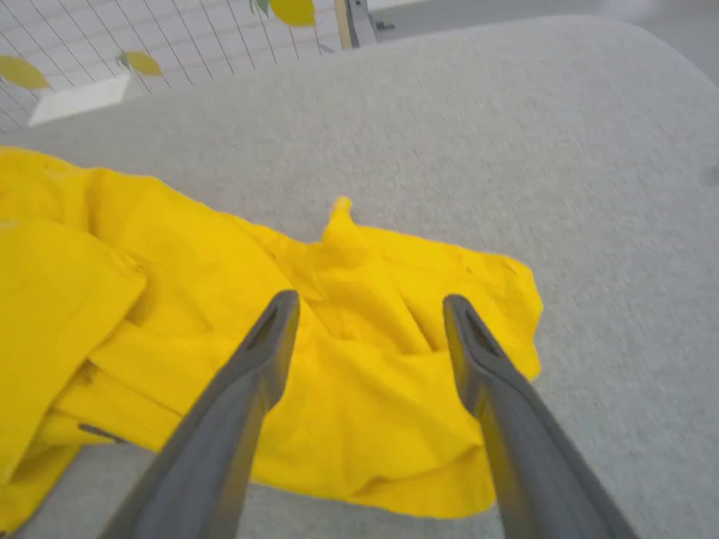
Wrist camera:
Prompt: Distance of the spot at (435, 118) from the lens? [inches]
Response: 10.4

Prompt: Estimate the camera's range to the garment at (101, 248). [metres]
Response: 0.191

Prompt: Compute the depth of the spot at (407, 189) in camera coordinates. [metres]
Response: 0.232

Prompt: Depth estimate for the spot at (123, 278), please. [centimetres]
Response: 18.7

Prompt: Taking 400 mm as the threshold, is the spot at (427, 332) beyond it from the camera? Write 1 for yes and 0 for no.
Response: 0

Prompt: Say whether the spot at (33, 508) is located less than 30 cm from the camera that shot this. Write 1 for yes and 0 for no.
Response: 1

